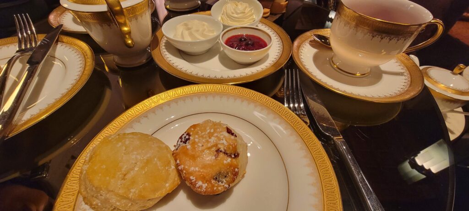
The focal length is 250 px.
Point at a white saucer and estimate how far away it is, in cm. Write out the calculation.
Pixel: (358, 88)
Endpoints: (292, 54), (421, 90)
Apparent size = √((421 - 292)² + (90 - 54)²) = 134 px
Actual size ≈ 15.1 cm
Depth = focal length × actual size / apparent size = 250 × 15.1 / 134 = 28.2 cm
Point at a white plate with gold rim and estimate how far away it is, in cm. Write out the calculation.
Pixel: (220, 60)
Endpoints: (158, 63), (290, 53)
Apparent size = √((290 - 158)² + (63 - 53)²) = 132 px
Actual size ≈ 15.9 cm
Depth = focal length × actual size / apparent size = 250 × 15.9 / 132 = 30.1 cm
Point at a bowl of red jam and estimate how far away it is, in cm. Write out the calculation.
Pixel: (246, 43)
Endpoints: (219, 41), (271, 45)
Apparent size = √((271 - 219)² + (45 - 41)²) = 52 px
Actual size ≈ 6.4 cm
Depth = focal length × actual size / apparent size = 250 × 6.4 / 52 = 30.8 cm
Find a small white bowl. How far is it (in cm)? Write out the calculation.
Pixel: (192, 44)
Endpoints: (162, 33), (219, 35)
Apparent size = √((219 - 162)² + (35 - 33)²) = 57 px
Actual size ≈ 6.8 cm
Depth = focal length × actual size / apparent size = 250 × 6.8 / 57 = 29.8 cm
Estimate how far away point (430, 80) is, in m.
0.323
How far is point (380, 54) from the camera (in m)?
0.259
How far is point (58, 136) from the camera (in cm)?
24.2
